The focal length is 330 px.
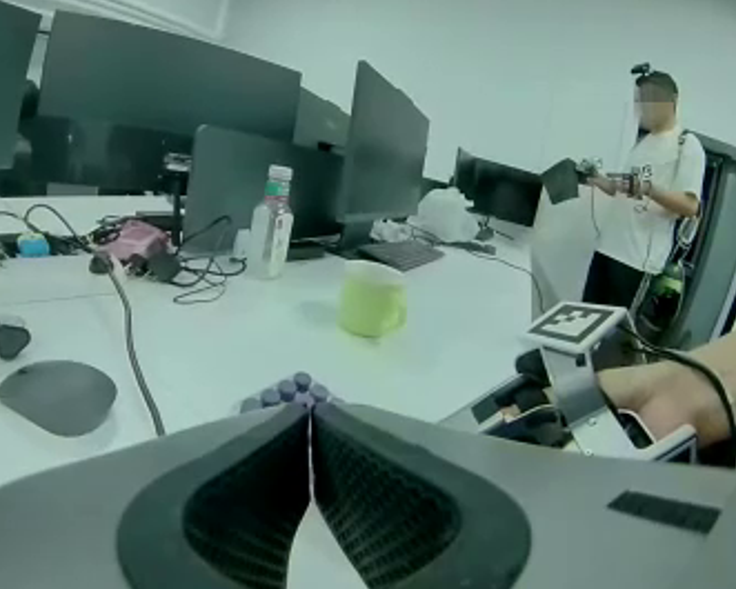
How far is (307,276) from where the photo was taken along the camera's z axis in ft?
2.17

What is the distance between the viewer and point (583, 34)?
1757mm

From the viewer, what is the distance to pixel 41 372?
0.645ft

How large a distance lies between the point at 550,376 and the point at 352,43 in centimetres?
297.5

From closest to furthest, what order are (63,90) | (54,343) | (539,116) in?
(54,343) → (63,90) → (539,116)

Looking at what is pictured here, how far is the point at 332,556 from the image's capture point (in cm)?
18.7

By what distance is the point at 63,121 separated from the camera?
0.43 meters

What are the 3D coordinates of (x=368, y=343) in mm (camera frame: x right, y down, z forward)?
(1, 68, 475)

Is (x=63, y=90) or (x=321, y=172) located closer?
(x=63, y=90)

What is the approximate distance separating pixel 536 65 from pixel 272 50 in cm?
229.4

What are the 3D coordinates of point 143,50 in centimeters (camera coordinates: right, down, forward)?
(-44.7, -50.0, 47.8)

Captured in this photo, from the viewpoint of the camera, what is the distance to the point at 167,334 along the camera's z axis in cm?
34.9

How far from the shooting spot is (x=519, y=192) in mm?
2135

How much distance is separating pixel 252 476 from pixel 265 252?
51.8 centimetres

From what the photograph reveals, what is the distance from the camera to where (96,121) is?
476 millimetres

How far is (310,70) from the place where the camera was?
8.194 ft

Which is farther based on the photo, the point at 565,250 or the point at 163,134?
the point at 565,250

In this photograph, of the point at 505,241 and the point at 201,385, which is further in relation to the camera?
the point at 505,241

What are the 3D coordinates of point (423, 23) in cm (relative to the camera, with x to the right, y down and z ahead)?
(51.1, -202.4, 209.6)

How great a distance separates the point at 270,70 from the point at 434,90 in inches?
76.41

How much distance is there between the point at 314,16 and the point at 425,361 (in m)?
3.19

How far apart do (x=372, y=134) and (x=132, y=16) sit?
284.4 centimetres

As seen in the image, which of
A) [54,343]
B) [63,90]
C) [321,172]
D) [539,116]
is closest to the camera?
[54,343]
